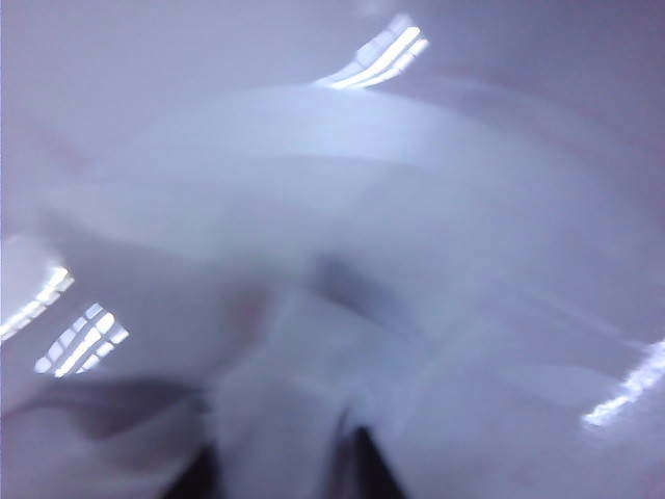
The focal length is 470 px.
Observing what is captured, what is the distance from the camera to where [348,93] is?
93 mm

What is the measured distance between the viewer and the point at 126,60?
0.093 meters

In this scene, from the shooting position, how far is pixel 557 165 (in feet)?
0.319

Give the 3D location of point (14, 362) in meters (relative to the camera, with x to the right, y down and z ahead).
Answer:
(-0.065, 0.023, 0.094)

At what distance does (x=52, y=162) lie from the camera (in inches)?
3.60

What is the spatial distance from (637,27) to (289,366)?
9.6cm

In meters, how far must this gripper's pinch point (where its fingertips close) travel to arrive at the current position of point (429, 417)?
0.028

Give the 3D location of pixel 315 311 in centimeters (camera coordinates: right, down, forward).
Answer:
(-0.5, 1.3, 9.4)

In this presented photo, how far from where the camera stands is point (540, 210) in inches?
3.89

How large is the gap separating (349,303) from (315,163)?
2.8 cm

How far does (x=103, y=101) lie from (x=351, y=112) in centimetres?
4.9

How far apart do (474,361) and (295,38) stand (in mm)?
74

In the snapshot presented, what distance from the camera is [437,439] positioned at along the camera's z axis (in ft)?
0.332

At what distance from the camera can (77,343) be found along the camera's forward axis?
9.4 cm

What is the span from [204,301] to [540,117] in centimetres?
7.7

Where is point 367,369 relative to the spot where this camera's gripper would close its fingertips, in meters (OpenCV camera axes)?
(0.015, -0.012, 0.001)

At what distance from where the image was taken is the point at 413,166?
0.095 m

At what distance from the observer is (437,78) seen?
9.4 centimetres

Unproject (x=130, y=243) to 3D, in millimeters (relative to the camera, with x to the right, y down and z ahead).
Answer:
(-40, -1, 91)

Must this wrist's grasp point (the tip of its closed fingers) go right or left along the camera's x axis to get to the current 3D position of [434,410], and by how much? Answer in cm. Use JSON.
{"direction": "right", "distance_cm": 2.9}

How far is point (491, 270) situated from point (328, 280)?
0.034 m
